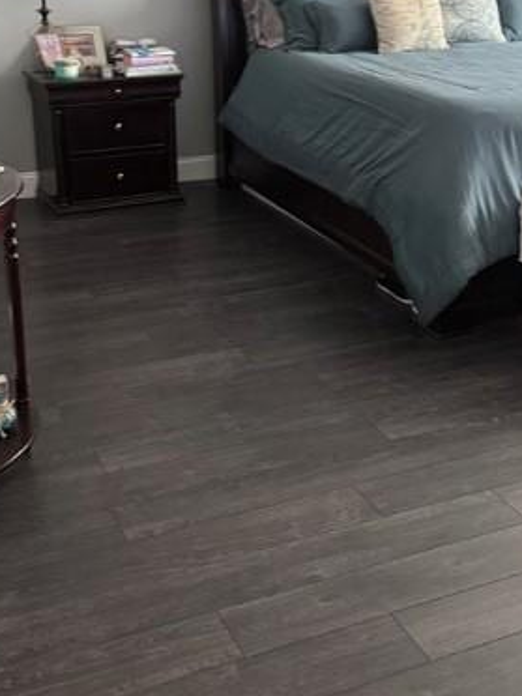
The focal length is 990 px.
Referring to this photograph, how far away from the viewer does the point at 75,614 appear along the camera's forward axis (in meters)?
2.18

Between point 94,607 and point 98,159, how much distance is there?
118 inches

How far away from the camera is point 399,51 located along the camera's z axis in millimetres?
4567

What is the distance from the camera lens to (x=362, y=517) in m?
2.51

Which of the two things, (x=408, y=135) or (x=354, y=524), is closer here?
(x=354, y=524)

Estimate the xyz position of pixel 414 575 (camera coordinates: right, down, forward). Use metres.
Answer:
(0.35, 0.51, 2.31)

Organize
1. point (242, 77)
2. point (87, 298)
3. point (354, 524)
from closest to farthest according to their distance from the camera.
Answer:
1. point (354, 524)
2. point (87, 298)
3. point (242, 77)

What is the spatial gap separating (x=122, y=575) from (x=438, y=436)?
103 centimetres

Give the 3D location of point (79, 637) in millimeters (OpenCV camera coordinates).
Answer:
(-374, 591, 2121)

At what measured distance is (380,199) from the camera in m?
3.56

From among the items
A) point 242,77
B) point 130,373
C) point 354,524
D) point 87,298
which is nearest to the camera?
point 354,524

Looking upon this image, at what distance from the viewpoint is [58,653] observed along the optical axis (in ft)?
6.81

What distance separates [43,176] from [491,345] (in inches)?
103

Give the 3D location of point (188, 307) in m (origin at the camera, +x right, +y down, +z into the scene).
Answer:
(-0.27, -0.15, 3.72)

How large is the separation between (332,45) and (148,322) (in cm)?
186

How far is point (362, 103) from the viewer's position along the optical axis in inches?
151

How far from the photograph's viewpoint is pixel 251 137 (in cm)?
469

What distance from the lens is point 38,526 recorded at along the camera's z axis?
8.11ft

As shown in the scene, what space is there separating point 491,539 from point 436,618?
0.33 metres

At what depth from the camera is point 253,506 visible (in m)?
2.55

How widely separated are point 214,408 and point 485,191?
115 centimetres

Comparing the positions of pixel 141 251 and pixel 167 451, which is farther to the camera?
pixel 141 251

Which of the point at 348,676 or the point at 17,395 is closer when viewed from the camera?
the point at 348,676
